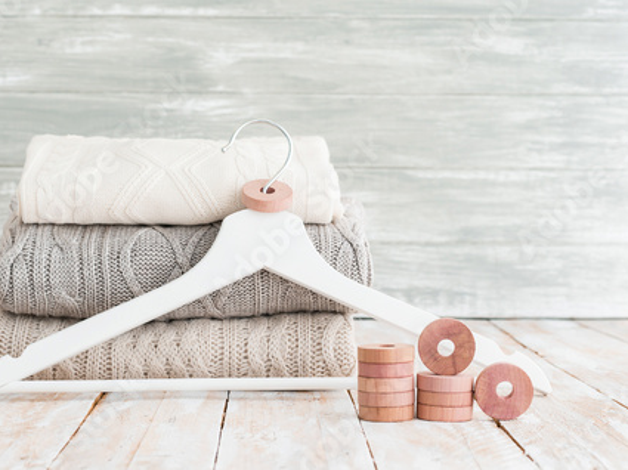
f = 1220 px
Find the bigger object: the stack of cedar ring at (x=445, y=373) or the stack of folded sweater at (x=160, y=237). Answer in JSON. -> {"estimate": "stack of folded sweater"}
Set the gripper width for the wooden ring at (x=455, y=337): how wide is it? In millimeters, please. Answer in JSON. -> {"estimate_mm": 42}
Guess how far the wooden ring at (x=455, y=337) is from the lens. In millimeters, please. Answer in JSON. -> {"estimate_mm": 910}
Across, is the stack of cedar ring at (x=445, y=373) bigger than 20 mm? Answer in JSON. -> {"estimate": true}
